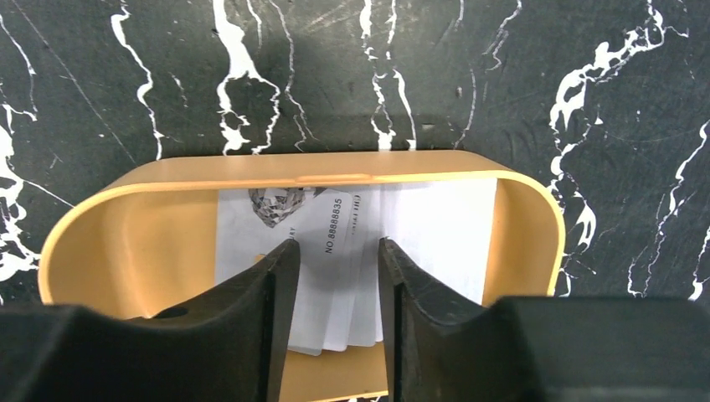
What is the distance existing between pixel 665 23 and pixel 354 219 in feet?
0.555

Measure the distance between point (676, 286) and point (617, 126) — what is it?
132mm

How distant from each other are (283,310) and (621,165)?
18.9 cm

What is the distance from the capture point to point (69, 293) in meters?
0.123

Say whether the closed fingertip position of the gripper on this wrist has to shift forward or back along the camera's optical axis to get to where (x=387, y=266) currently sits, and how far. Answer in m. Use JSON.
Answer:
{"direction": "back", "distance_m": 0.037}

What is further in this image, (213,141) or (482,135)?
(482,135)

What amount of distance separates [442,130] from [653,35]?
0.356 feet

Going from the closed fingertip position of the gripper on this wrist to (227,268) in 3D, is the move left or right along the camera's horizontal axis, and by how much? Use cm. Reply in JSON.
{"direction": "left", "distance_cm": 4.8}

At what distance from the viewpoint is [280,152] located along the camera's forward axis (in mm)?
155

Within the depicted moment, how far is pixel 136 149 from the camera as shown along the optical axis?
144mm

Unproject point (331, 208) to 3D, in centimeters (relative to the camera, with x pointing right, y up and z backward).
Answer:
(-1.0, -0.2, -15.1)

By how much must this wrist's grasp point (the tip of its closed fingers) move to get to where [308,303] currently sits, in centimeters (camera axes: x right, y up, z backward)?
(-1.3, -2.6, -1.2)

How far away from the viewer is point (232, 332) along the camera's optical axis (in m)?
0.066

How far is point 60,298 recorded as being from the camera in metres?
0.119

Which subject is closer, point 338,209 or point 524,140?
point 338,209

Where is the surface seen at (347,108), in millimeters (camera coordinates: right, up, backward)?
(-4, 41, -153)

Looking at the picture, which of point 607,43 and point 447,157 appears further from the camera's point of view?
point 607,43

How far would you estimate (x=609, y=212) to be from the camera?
0.201 meters

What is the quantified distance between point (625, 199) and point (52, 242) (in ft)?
0.849

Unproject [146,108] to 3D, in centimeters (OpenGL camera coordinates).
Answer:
(-8.1, 3.7, -13.9)

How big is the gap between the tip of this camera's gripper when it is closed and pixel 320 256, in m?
0.011

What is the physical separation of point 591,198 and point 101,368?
22.1 centimetres

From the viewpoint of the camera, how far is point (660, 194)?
0.203 meters

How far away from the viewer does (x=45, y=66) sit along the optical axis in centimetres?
12.8

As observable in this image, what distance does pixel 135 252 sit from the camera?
154 mm
